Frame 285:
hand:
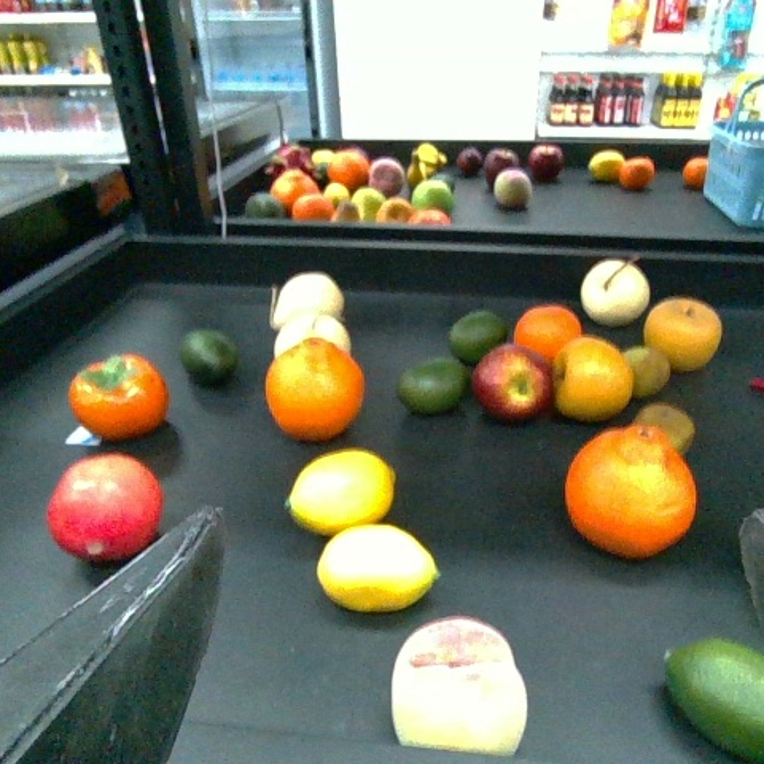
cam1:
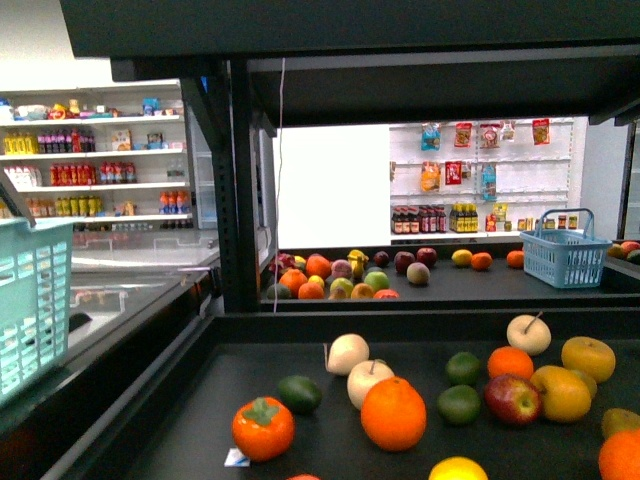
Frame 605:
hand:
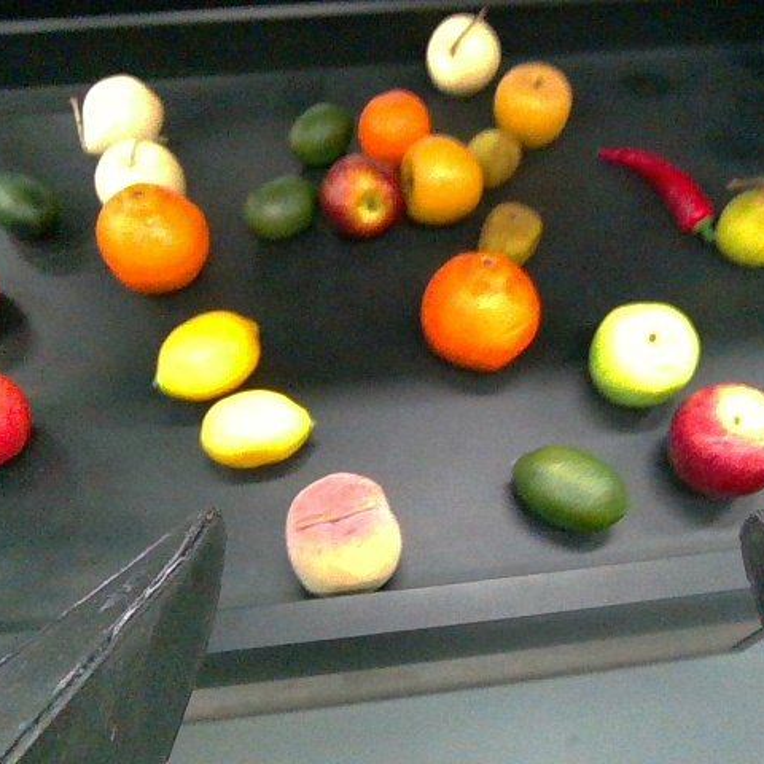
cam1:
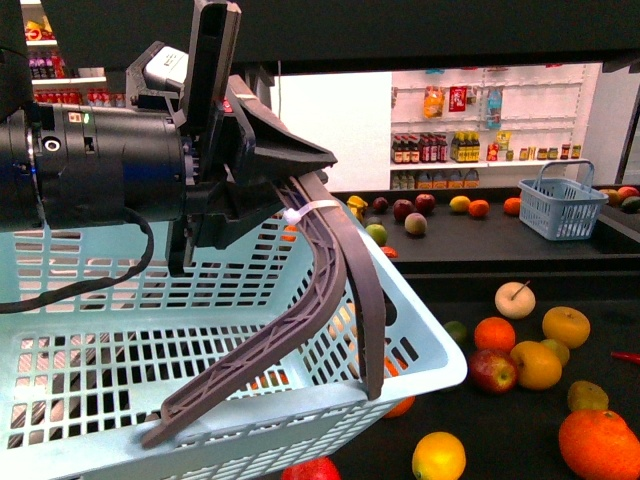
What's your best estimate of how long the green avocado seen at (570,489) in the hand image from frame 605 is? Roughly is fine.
8 cm
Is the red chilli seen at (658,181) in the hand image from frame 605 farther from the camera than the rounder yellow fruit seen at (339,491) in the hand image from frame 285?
yes
